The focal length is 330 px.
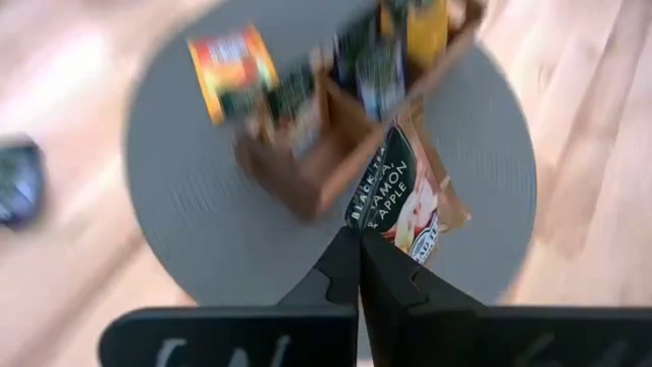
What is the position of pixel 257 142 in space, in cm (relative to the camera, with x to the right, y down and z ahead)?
(-4.6, -2.8, 21.1)

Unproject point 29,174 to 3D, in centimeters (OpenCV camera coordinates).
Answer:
(-21.7, -0.8, 23.6)

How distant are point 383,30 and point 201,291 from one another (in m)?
0.25

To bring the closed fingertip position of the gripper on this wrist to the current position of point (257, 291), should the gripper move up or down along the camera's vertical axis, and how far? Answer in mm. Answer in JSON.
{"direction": "down", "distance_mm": 58}

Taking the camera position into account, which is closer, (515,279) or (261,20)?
(515,279)

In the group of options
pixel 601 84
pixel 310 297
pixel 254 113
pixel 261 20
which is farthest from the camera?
pixel 601 84

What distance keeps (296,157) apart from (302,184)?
5.1cm

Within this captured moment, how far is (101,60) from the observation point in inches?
10.83

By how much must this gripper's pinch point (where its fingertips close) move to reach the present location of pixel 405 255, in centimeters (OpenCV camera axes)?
(0.9, -0.2, -2.9)

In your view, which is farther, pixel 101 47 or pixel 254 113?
pixel 101 47

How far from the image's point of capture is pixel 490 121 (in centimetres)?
33.1

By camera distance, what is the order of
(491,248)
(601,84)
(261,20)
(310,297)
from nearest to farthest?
(310,297) → (491,248) → (261,20) → (601,84)

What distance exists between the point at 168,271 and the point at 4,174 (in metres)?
0.13

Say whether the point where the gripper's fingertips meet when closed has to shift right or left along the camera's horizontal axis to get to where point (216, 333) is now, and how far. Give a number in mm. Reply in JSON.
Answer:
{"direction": "left", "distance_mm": 22}

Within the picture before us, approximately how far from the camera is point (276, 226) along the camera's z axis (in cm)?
26.0

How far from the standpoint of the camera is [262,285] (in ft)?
0.80

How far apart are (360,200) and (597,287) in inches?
12.46

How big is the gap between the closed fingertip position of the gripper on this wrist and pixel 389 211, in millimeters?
16

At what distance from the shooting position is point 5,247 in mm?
223

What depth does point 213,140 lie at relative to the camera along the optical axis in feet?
0.89

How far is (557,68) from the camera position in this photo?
37.5 centimetres

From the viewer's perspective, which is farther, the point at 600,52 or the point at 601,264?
the point at 600,52

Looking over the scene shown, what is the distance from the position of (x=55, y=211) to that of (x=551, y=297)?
405 mm

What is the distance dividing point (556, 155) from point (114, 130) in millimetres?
413

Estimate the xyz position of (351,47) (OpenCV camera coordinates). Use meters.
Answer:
(0.018, -0.106, 0.251)

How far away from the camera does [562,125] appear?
0.35m

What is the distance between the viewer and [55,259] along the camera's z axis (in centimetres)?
22.6
